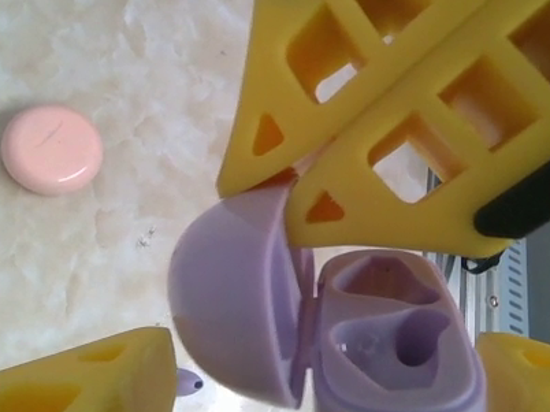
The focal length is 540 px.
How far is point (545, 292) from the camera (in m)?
0.52
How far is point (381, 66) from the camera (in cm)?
7.1
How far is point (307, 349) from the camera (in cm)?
7.5
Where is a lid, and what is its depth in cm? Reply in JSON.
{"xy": [240, 286], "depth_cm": 6.2}
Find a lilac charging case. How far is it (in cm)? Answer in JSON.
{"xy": [382, 341], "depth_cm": 7.5}
